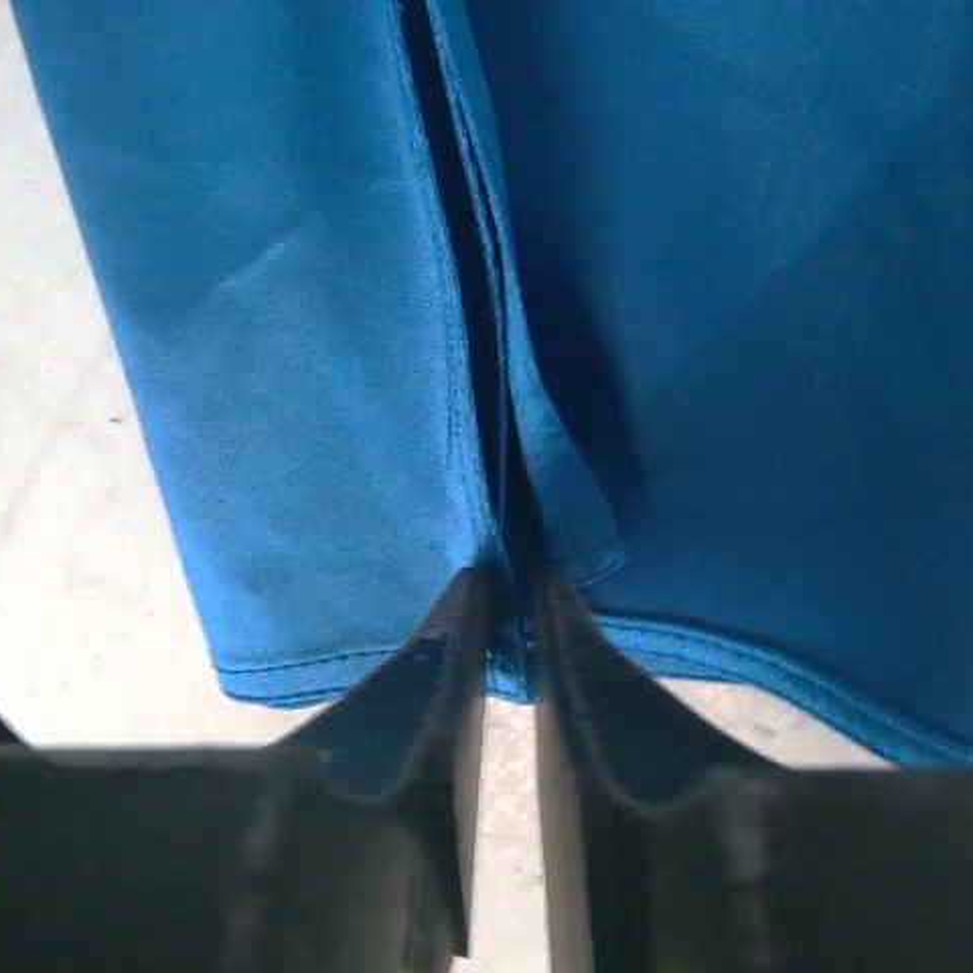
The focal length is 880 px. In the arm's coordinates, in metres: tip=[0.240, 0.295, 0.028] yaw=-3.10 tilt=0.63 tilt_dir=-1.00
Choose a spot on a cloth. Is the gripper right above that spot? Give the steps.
Cloth: pixel (584, 274)
Spot straight below the gripper: (508, 586)
Error right in the picture ~ 0.010 m
Error up in the picture ~ 0.052 m
Picture right, in the arm's axes = (cos(yaw), sin(yaw)) = (cos(-3.10), sin(-3.10)) = (-0.999, -0.042)
Picture up, in the arm's axes = (-sin(yaw), cos(yaw)) = (0.042, -0.999)
Move = error right * picture right + error up * picture up = 0.010 * (-0.999, -0.042) + 0.052 * (0.042, -0.999) = (-0.008, -0.052) m
Target = tip + move = (0.240, 0.295) + (-0.008, -0.052) = (0.232, 0.243) m
Distance to move = sqrt((-0.008)**2 + (-0.052)**2) = 0.053 m
Lined up (within 0.02 m)? 0.053 >= 0.02, so no
